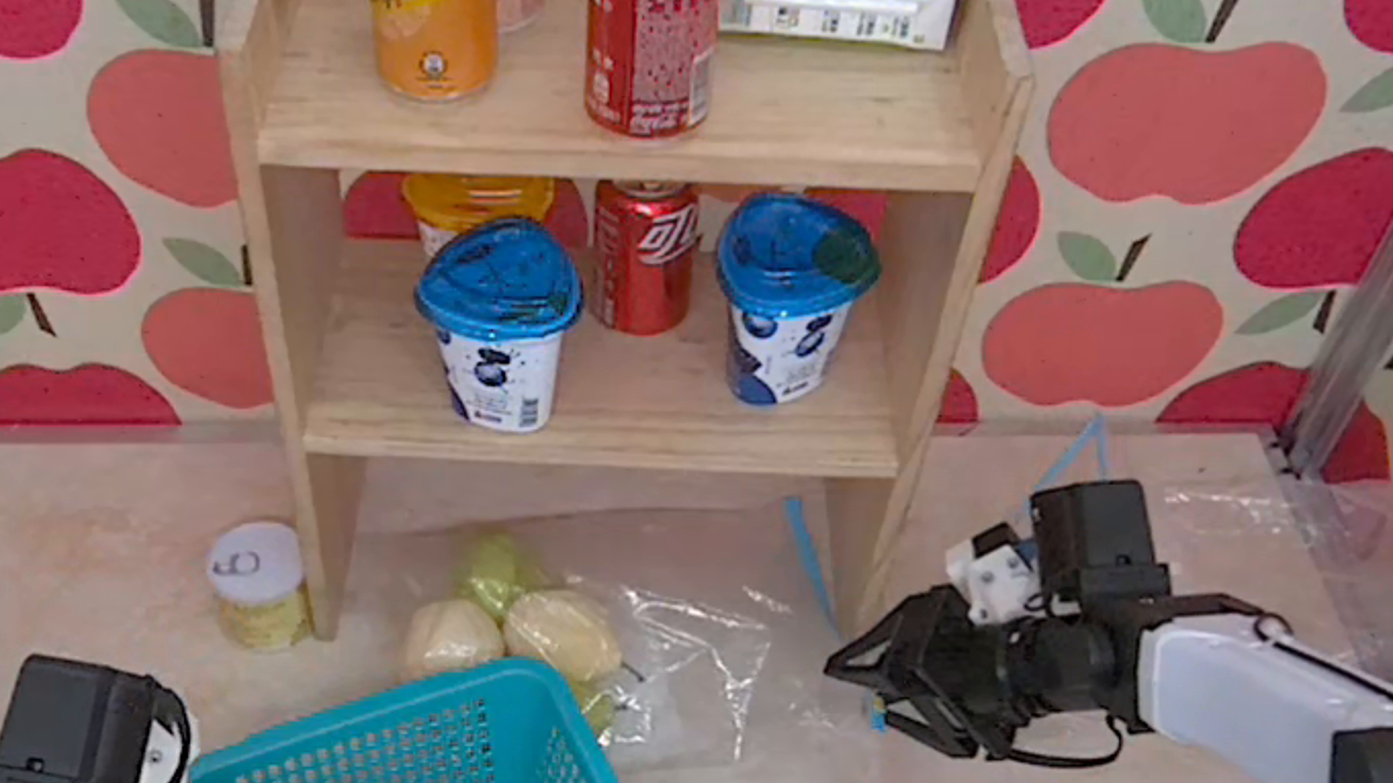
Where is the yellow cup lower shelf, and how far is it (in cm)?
(440, 207), 93.2 cm
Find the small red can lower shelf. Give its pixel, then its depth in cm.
(641, 238), 92.2 cm
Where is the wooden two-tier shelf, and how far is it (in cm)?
(651, 409), 95.5 cm
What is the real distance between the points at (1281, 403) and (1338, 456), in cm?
6.5
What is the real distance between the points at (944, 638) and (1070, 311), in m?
0.421
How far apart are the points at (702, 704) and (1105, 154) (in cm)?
49.7
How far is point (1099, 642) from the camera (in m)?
0.764
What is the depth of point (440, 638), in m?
1.011
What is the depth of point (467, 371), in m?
0.900
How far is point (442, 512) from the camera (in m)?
1.187
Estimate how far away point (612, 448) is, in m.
0.937
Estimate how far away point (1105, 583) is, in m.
0.816
